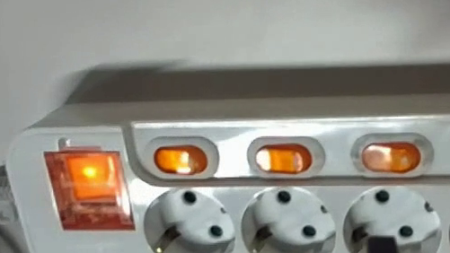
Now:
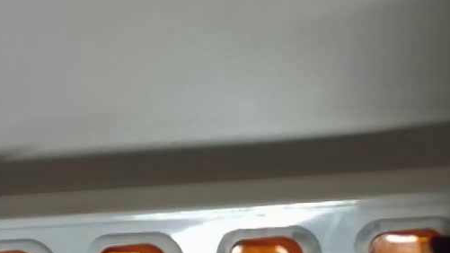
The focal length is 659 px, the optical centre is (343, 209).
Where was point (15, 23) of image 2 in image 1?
out of view
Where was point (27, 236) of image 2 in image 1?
[198, 134]
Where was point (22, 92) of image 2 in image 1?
[180, 15]
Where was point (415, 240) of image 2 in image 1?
out of view
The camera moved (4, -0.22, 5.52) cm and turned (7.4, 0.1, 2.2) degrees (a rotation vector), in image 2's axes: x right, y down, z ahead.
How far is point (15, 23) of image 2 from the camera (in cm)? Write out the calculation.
Same point in image 1: out of view, so can't triangulate
Depth ≈ 21.9 cm
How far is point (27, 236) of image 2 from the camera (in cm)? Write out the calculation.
Same point in image 1: (198, 134)
Lens distortion: small
Corrected for the turn = (198, 134) rotated by (-7.4, -0.1, -2.2) degrees = (197, 225)
Disparity in x = 197 − 27 = 170 px
Pixels from centre = 197 − 343 = -146 px
Depth = (focal length × move right − pixels from centre × move ahead) ÷ disparity = (659 × 4 − (-146) × 5.52) ÷ 170 = (2636 − (-805.92)) ÷ 170 = 3441.92 ÷ 170 = 20.2 cm
